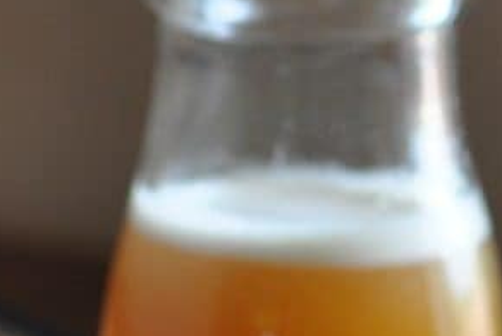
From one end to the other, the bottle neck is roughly 48mm.
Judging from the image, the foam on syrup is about 57mm long.
